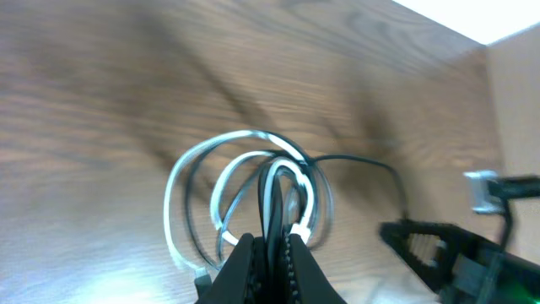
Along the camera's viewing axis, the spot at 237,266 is sixty-nine millimetres out.
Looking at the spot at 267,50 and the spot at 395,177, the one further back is the spot at 395,177.
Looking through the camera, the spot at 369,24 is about five hundred thirteen millimetres away.
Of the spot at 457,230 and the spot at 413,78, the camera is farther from the spot at 413,78.
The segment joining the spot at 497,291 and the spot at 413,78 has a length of four hundred forty-two millimetres.
